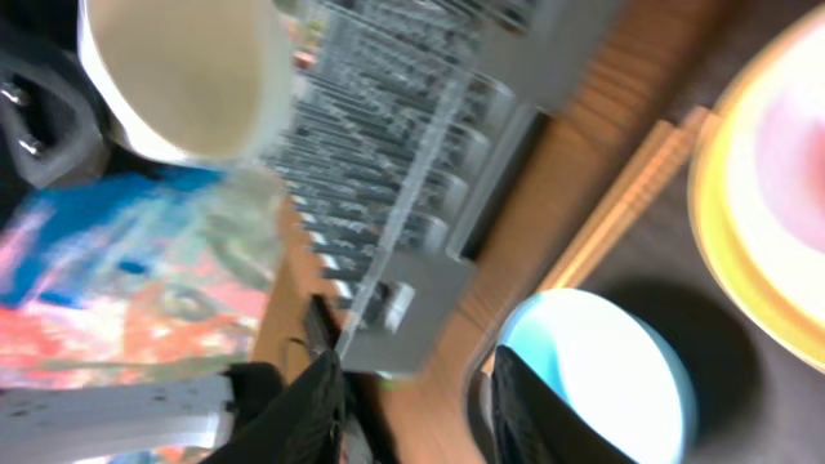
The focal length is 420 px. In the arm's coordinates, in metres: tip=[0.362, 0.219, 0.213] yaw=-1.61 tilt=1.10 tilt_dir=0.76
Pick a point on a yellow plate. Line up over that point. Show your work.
Yellow plate: pixel (763, 303)
Spot straight below the gripper: (755, 357)
Error right in the image ≈ 0.011 m
Error up in the image ≈ 0.026 m
Image right, in the arm's axes = (cos(yaw), sin(yaw)) = (cos(-1.61), sin(-1.61)) = (-0.039, -0.999)
Image up, in the arm's axes = (-sin(yaw), cos(yaw)) = (0.999, -0.039)
Move = error right · image right + error up · image up = 0.011 · (-0.039, -0.999) + 0.026 · (0.999, -0.039) = (0.026, -0.012) m
New position = tip + move = (0.362, 0.219) + (0.026, -0.012) = (0.388, 0.207) m
Distance to move = √(0.026² + (-0.012)²) = 0.029 m
Lined up before moving (within 0.02 m)? 0.029 ≥ 0.02, so no
